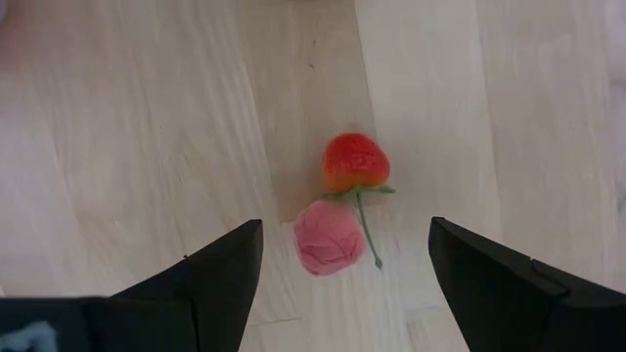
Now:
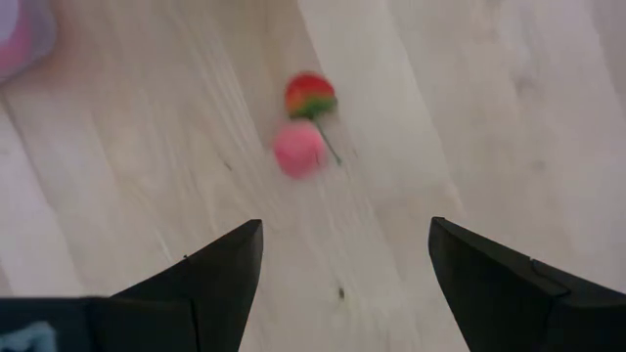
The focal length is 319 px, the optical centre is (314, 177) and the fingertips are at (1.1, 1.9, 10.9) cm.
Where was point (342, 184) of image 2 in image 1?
[375, 285]
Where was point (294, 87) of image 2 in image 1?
[339, 157]
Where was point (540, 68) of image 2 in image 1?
out of view
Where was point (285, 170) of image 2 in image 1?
[305, 259]
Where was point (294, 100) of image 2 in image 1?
[336, 174]
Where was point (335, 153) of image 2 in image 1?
[375, 251]
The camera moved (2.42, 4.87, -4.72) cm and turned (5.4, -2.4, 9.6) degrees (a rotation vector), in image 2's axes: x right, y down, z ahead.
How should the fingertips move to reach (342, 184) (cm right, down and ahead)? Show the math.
Same point in image 1: (375, 285)
Lens distortion: small
With the camera's turn undone = (375, 285) rotated by (-5.4, 2.4, -9.6) degrees = (412, 307)
Disparity in y = 307 - 184 = 123 px
Pixels from centre = 307 - 177 = 130 px
Depth = (focal length * move down - pixels from centre * move ahead) / disparity = (319 * 4.87 - 130 * (-4.72)) / 123 = (1553.53 - (-613.6)) / 123 = 2167.13 / 123 = 17.6 cm
Right of the camera = (x - centre x) * depth / focal length = (342 - 314) * 17.6 / 319 = 1.5 cm
Down from the camera = (y - centre y) * depth / focal length = (184 - 177) * 17.6 / 319 = 0.4 cm
From the fingertips = (right, down, depth) - fingertips = (1.5, 0.4, 17.6) - (1.1, 1.9, 10.9) = (0.4, -1.5, 6.7) cm
Between the fingers? no
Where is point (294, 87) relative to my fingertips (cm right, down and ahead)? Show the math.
Same point in image 1: (339, 157)
Lens distortion: small
With the camera's turn undone = (339, 157) rotated by (-5.4, 2.4, -9.6) degrees = (351, 182)
Disparity in y = 182 - 87 = 95 px
Pixels from centre = 182 - 177 = 5 px
Depth = (focal length * move down - pixels from centre * move ahead) / disparity = (319 * 4.87 - 5 * (-4.72)) / 95 = (1553.53 - (-23.6)) / 95 = 1577.13 / 95 = 16.6 cm
Right of the camera = (x - centre x) * depth / focal length = (294 - 314) * 16.6 / 319 = -1.0 cm
Down from the camera = (y - centre y) * depth / focal length = (87 - 177) * 16.6 / 319 = -4.7 cm
From the fingertips = (right, down, depth) - fingertips = (-1.0, -4.7, 16.6) - (1.1, 1.9, 10.9) = (-2.1, -6.6, 5.7) cm
Between the fingers? no
